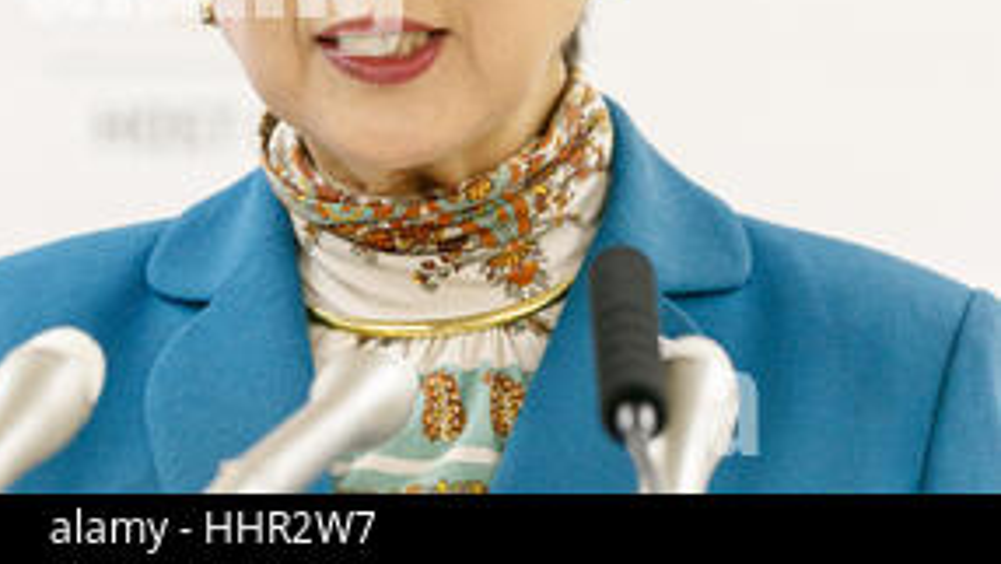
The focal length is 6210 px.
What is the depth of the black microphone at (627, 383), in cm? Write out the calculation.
Opposite edges: (624, 244), (647, 491)
Physical size across the view ≈ 7.2 cm
Size in pixels = √((647 − 624)² + (491 − 244)²) = 248 px
Depth = focal length × physical size ÷ size in pixels = 6210 × 7.2 ÷ 248 = 180.3 cm
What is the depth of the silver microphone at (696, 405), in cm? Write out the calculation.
Opposite edges: (702, 335), (689, 494)
Physical size across the view ≈ 4.6 cm
Size in pixels = √((702 − 689)² + (494 − 335)²) = 160 px
Depth = focal length × physical size ÷ size in pixels = 6210 × 4.6 ÷ 160 = 178.5 cm
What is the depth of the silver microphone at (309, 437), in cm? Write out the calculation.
Opposite edges: (250, 493), (396, 351)
Physical size across the view ≈ 6.0 cm
Size in pixels = √((396 − 250)² + (493 − 351)²) = 204 px
Depth = focal length × physical size ÷ size in pixels = 6210 × 6.0 ÷ 204 = 182.6 cm
